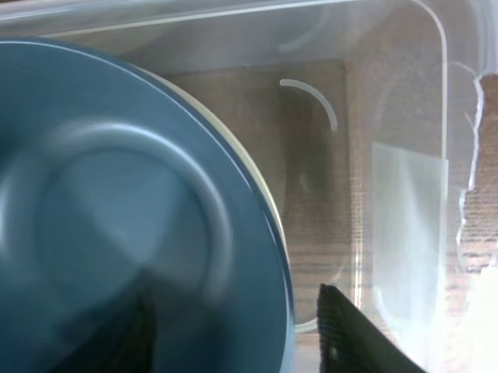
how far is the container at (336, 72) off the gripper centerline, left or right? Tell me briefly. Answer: Roughly 0.055 m to the right.
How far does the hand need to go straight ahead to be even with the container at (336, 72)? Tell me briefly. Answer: About 0.112 m along the axis.
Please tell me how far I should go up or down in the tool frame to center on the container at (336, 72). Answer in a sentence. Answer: Move 0.048 m up.
